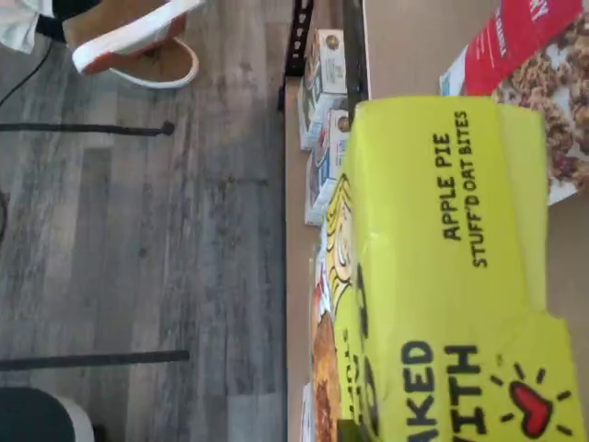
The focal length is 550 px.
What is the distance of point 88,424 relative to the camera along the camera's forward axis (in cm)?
73.7

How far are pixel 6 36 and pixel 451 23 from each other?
37.25 inches

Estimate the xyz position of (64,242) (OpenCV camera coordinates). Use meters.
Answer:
(-0.457, 0.022, 1.074)

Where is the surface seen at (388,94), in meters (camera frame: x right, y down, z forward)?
(0.060, -0.095, 0.387)

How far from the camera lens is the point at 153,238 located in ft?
3.586

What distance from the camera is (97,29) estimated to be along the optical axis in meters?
1.048

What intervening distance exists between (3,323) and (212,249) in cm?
39.4

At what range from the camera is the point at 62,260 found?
1061 mm

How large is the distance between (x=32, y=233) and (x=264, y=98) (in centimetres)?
55.4

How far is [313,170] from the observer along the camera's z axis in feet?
3.302

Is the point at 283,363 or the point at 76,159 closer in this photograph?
the point at 283,363

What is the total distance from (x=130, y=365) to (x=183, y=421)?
0.457ft

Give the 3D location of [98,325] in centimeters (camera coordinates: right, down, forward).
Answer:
(-37.3, 17.3, 102.3)

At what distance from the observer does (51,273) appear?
1.049 metres

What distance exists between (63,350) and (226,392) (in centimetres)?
30.3

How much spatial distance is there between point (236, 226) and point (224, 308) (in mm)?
168

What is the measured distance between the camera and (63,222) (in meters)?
1.090

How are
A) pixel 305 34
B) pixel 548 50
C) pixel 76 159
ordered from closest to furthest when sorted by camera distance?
pixel 548 50 < pixel 305 34 < pixel 76 159

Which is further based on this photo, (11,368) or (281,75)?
(281,75)

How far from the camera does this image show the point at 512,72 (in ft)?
0.983

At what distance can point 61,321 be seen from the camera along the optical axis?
3.342 feet

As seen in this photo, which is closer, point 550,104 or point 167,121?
point 550,104

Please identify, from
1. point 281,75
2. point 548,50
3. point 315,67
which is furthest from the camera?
point 281,75
